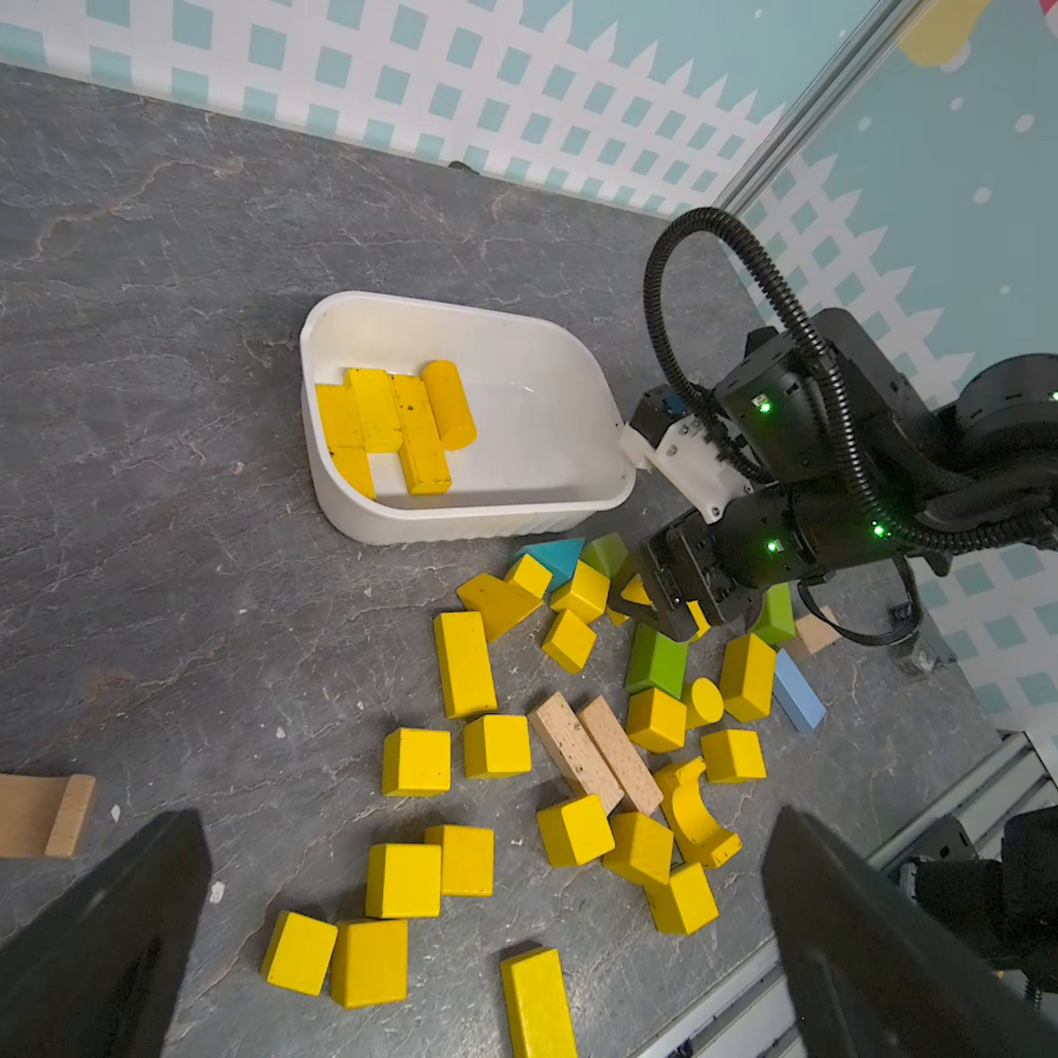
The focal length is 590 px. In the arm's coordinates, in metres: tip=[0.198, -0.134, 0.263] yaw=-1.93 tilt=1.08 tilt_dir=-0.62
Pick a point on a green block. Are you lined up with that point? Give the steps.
Green block: at (658, 663)
Going straight down, the gripper lands at: (250, 885)
Error right in the image ≈ 0.253 m
Error up in the image ≈ 0.131 m
Image right, in the arm's axes = (cos(yaw), sin(yaw)) = (cos(-1.93), sin(-1.93)) = (-0.352, -0.936)
Image up, in the arm's axes = (-sin(yaw), cos(yaw)) = (0.936, -0.352)
Move = error right · image right + error up · image up = 0.253 · (-0.352, -0.936) + 0.131 · (0.936, -0.352) = (0.034, -0.283) m
Target = tip + move = (0.198, -0.134) + (0.034, -0.283) = (0.232, -0.417) m
Length of the move = √(0.034² + (-0.283)²) = 0.285 m
Lined up (within 0.02 m)? 0.285 ≥ 0.02, so no
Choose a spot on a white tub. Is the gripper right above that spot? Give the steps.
White tub: at (540, 472)
Going straight down, the gripper lands at: (250, 885)
Error right in the image ≈ 0.176 m
Error up in the image ≈ 0.281 m
Image right, in the arm's axes = (cos(yaw), sin(yaw)) = (cos(-1.93), sin(-1.93)) = (-0.352, -0.936)
Image up, in the arm's axes = (-sin(yaw), cos(yaw)) = (0.936, -0.352)
Move = error right · image right + error up · image up = 0.176 · (-0.352, -0.936) + 0.281 · (0.936, -0.352) = (0.201, -0.264) m
Target = tip + move = (0.198, -0.134) + (0.201, -0.264) = (0.399, -0.398) m
Length of the move = √(0.201² + (-0.264)²) = 0.332 m
Lined up (within 0.02 m)? 0.332 ≥ 0.02, so no
